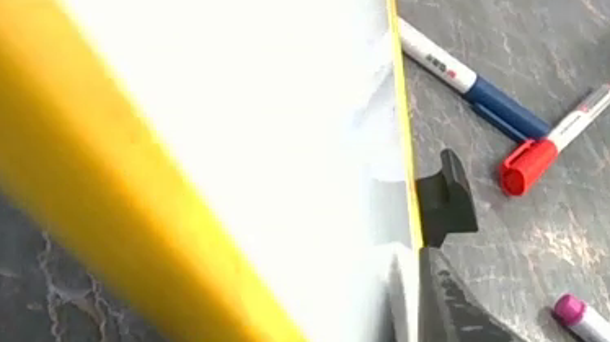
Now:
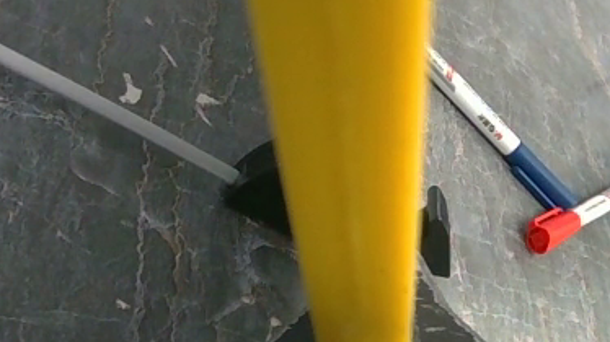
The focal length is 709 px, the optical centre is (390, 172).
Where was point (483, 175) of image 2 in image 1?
[443, 124]
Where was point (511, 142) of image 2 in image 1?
[467, 78]
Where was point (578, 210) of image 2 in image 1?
[552, 136]
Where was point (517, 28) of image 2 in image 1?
out of view
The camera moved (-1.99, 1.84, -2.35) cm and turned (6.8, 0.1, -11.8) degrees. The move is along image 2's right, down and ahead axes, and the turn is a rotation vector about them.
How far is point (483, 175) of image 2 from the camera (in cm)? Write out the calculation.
Match in image 1: (443, 124)
Lens distortion: small
Without the rotation = (443, 124) rotated by (-6.8, -0.1, 11.8) degrees = (442, 219)
Disparity in y = 219 − 175 = 44 px
Pixels from centre = 219 − 172 = 47 px
Depth = (focal length × move down − pixels from centre × move ahead) ÷ disparity = (709 × 1.84 − 47 × (-2.35)) ÷ 44 = (1304.56 − (-110.45)) ÷ 44 = 1415.01 ÷ 44 = 32.2 cm
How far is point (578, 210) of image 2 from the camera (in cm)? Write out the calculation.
Match in image 1: (552, 136)
Lens distortion: small
Without the rotation = (552, 136) rotated by (-6.8, -0.1, 11.8) degrees = (547, 254)
Disparity in y = 254 − 210 = 44 px
Pixels from centre = 254 − 172 = 82 px
Depth = (focal length × move down − pixels from centre × move ahead) ÷ disparity = (709 × 1.84 − 82 × (-2.35)) ÷ 44 = (1304.56 − (-192.7)) ÷ 44 = 1497.26 ÷ 44 = 34.0 cm
